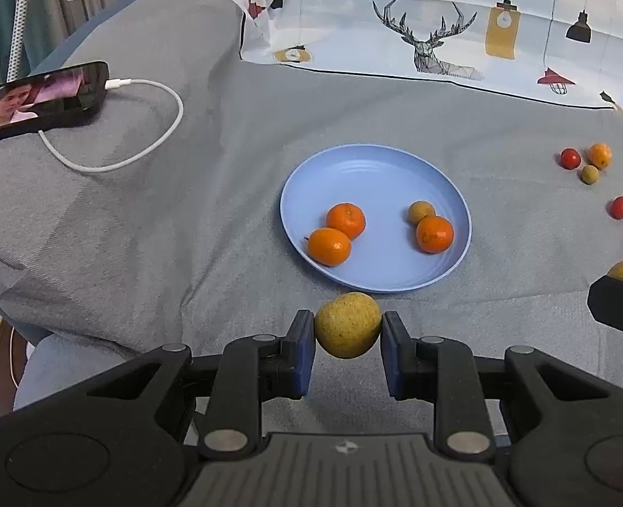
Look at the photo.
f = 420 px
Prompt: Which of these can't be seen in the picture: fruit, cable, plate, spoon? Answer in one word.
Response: Spoon

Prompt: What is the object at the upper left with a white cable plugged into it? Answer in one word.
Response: Smartphone

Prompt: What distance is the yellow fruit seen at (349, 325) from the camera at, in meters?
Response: Approximately 0.137 m

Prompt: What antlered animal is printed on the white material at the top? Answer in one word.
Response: Deer

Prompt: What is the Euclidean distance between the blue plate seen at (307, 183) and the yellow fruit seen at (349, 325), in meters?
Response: Approximately 0.323 m

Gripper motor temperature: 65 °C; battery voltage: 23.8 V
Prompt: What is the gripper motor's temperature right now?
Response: The gripper motor is at 65 °C.

